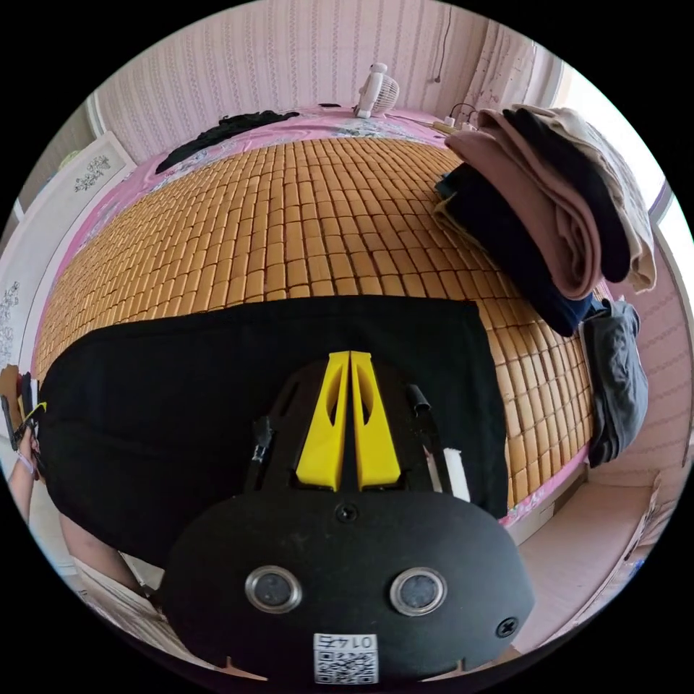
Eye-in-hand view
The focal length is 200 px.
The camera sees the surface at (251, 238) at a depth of twenty-five centimetres.
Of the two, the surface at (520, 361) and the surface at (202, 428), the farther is the surface at (520, 361).
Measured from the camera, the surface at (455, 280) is twenty-three centimetres away.
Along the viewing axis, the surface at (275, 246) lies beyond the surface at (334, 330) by four centimetres.
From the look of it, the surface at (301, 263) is twenty-three centimetres from the camera.
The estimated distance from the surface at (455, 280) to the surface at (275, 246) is twenty-four centimetres.
